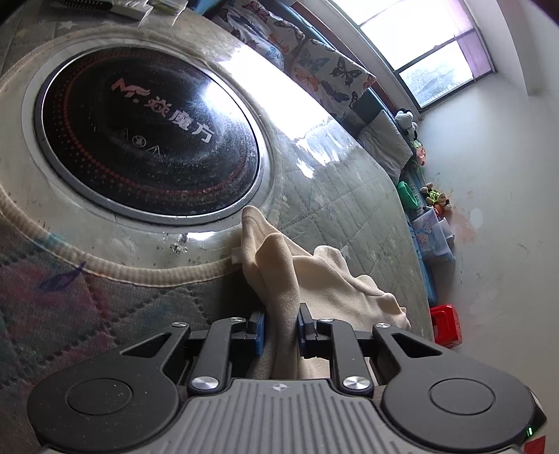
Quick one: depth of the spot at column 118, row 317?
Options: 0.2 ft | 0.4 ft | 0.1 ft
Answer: 0.4 ft
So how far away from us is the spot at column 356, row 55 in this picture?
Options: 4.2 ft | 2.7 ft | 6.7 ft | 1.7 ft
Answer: 6.7 ft
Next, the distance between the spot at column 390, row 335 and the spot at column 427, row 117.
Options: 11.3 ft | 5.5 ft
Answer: 11.3 ft
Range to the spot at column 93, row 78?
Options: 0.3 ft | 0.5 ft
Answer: 0.5 ft
